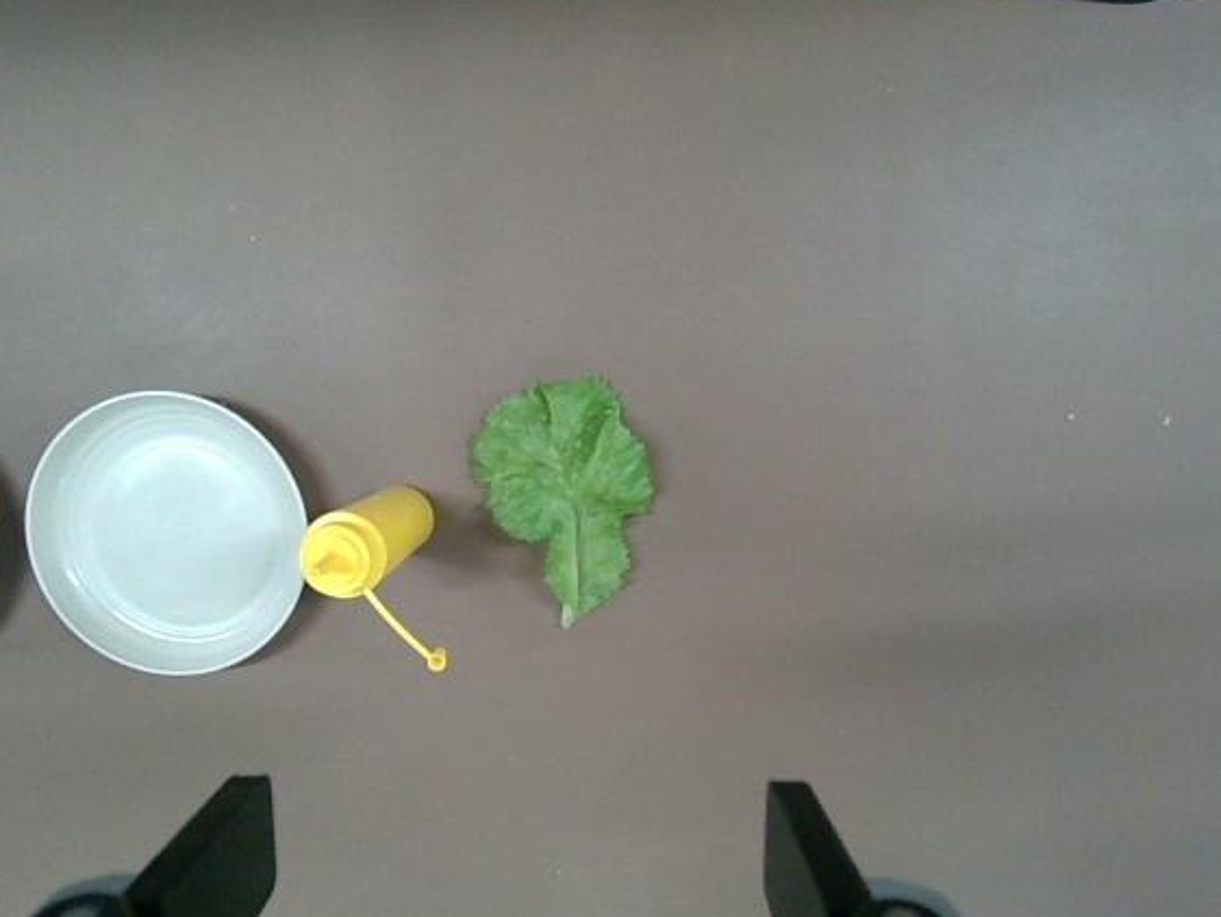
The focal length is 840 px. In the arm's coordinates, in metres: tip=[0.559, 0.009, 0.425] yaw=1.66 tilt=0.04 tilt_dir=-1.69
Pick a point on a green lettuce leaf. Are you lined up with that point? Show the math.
Green lettuce leaf: pixel (565, 483)
Where the gripper would land: (587, 518)
Offset right in the picture ≈ -0.014 m
Offset up in the picture ≈ 0.024 m
Picture right, in the arm's axes = (cos(yaw), sin(yaw)) = (cos(1.66), sin(1.66)) = (-0.089, 0.996)
Picture up, in the arm's axes = (-sin(yaw), cos(yaw)) = (-0.996, -0.089)
Move = offset right × picture right + offset up × picture up = -0.014 × (-0.089, 0.996) + 0.024 × (-0.996, -0.089) = (-0.023, -0.016) m
New position = tip + move = (0.559, 0.009) + (-0.023, -0.016) = (0.536, -0.007) m
Length of the move = √((-0.023)² + (-0.016)²) = 0.028 m
Lined up (within 0.02 m)? 0.028 ≥ 0.02, so no
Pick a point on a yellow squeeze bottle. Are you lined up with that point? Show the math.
Yellow squeeze bottle: pixel (366, 546)
Where the gripper would land: (587, 518)
Offset right in the picture ≈ -0.113 m
Offset up in the picture ≈ 0.003 m
Picture right, in the arm's axes = (cos(yaw), sin(yaw)) = (cos(1.66), sin(1.66)) = (-0.089, 0.996)
Picture up, in the arm's axes = (-sin(yaw), cos(yaw)) = (-0.996, -0.089)
Move = offset right × picture right + offset up × picture up = -0.113 × (-0.089, 0.996) + 0.003 × (-0.996, -0.089) = (0.007, -0.113) m
New position = tip + move = (0.559, 0.009) + (0.007, -0.113) = (0.566, -0.104) m
Length of the move = √(0.007² + (-0.113)²) = 0.113 m
Lined up (within 0.02 m)? 0.113 ≥ 0.02, so no
